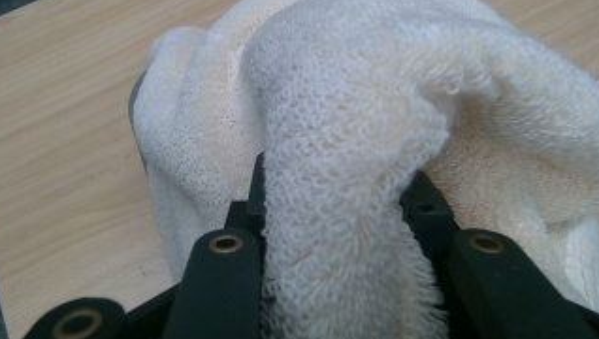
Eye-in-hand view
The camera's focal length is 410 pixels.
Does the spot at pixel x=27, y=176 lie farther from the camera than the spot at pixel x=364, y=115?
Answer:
yes
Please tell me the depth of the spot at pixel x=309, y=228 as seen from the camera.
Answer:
3.0 in
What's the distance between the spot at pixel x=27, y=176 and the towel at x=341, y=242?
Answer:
14.0 in
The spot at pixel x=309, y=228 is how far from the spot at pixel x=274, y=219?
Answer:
0.3 in
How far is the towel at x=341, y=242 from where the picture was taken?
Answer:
2.9 in
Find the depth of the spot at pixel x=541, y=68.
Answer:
3.5 in
